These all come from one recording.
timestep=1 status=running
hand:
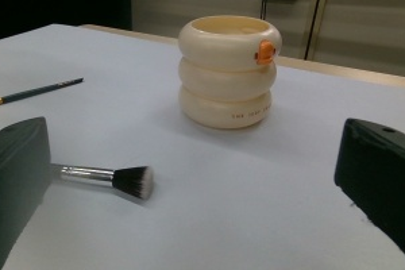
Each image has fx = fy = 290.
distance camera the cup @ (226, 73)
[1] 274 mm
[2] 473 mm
[1] 274 mm
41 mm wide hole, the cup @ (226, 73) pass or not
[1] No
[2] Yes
[1] No
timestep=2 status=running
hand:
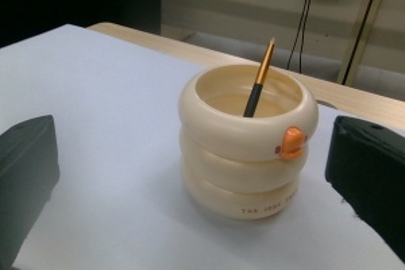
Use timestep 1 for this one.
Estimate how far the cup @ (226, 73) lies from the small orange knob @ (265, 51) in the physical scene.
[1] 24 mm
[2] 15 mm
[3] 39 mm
[3] 39 mm
